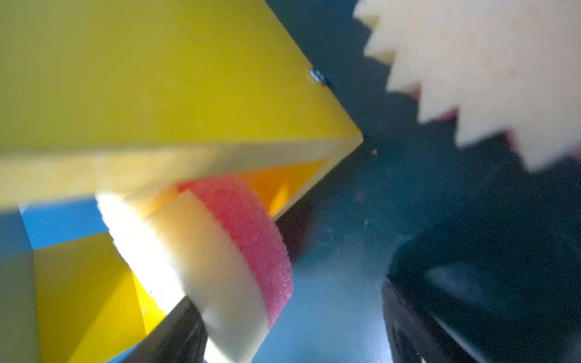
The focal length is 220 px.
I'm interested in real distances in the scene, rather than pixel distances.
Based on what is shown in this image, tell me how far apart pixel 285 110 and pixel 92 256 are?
51.5cm

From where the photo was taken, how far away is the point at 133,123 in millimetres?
38

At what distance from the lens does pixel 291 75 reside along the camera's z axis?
8.9cm

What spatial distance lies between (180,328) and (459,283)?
0.098 metres

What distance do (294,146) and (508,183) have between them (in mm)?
69

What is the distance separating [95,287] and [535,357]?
0.534 m

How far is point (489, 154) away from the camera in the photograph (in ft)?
0.234

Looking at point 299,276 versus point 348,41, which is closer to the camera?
point 348,41

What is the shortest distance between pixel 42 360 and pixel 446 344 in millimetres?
504

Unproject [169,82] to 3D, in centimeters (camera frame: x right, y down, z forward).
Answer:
(-2.7, -2.1, 4.7)

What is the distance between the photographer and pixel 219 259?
0.082 metres

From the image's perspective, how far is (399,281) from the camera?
3.57 inches

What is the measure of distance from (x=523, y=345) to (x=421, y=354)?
0.035 metres

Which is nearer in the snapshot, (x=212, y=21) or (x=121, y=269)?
(x=212, y=21)

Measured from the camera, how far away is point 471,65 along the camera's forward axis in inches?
1.73

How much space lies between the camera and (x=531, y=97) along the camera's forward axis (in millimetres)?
39

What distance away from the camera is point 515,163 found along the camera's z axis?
68 millimetres

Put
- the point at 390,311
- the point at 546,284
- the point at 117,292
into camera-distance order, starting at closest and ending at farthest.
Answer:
the point at 546,284 → the point at 390,311 → the point at 117,292

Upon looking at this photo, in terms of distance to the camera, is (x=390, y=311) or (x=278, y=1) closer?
(x=390, y=311)

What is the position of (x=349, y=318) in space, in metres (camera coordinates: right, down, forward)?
(0.031, 0.066, 0.121)

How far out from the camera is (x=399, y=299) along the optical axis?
0.083 meters

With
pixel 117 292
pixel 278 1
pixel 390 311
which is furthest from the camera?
pixel 117 292

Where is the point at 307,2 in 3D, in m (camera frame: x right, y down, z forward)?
(0.009, -0.087, 0.107)
